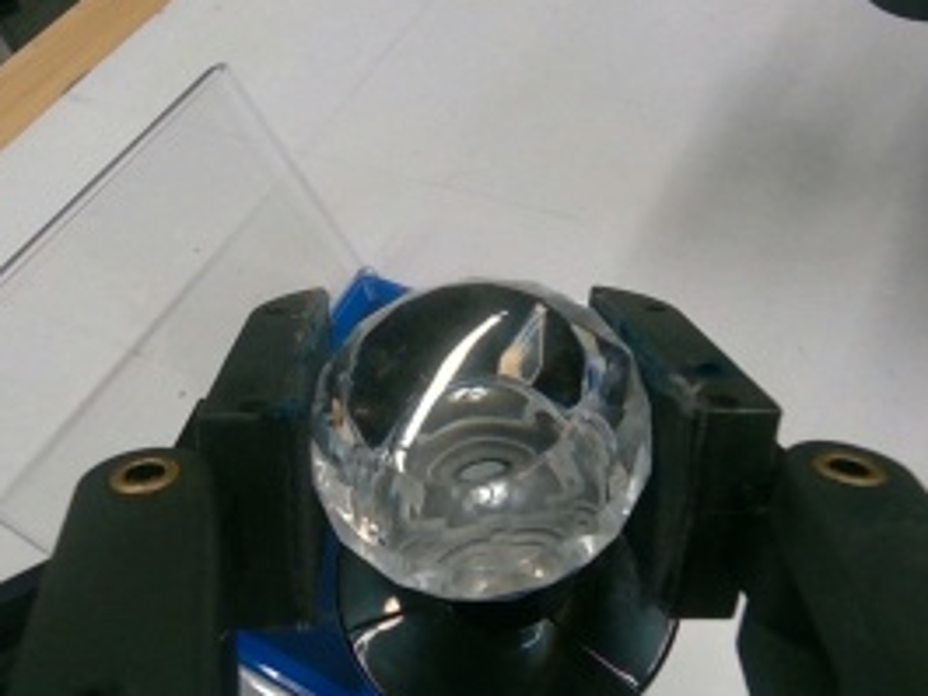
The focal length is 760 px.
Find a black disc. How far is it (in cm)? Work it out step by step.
Pixel: (509, 673)
Endpoints: (356, 652), (667, 644)
Apparent size = √((667 − 356)² + (652 − 644)²) = 311 px
Real size ≈ 4.1 cm
Depth = focal length × real size ÷ apparent size = 760 × 4.1 ÷ 311 = 10.0 cm
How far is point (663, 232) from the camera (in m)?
0.285
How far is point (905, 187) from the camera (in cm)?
28.0
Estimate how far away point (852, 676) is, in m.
0.061
